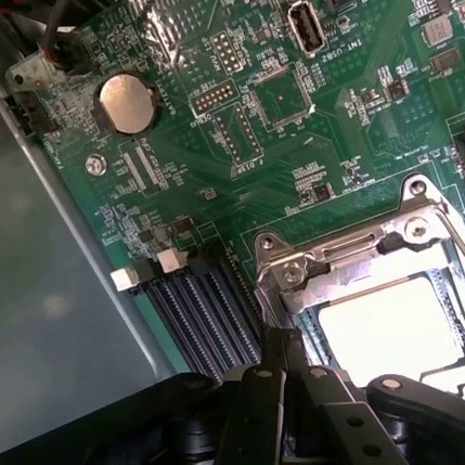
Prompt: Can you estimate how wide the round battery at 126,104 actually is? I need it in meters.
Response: roughly 0.019 meters

